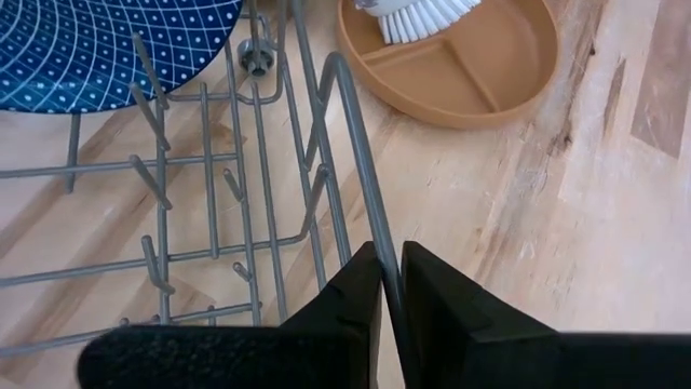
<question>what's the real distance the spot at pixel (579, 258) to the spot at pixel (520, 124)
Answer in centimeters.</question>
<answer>11.2 cm</answer>
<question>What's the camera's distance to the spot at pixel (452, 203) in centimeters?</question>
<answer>25.0 cm</answer>
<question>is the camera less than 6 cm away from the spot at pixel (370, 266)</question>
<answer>no</answer>
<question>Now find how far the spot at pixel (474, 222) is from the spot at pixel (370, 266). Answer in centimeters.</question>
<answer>18.3 cm</answer>
